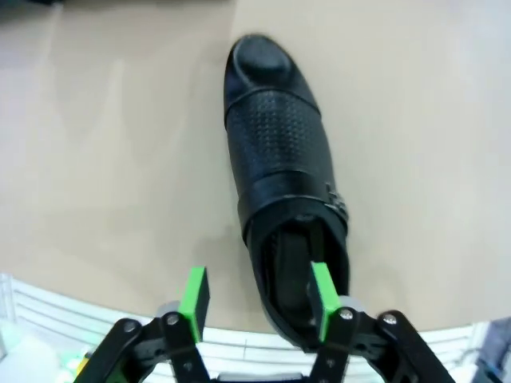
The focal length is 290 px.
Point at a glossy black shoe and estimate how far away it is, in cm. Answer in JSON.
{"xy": [291, 211], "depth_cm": 18.2}
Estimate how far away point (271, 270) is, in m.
0.191
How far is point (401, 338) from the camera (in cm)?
8.7
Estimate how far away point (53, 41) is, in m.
0.247
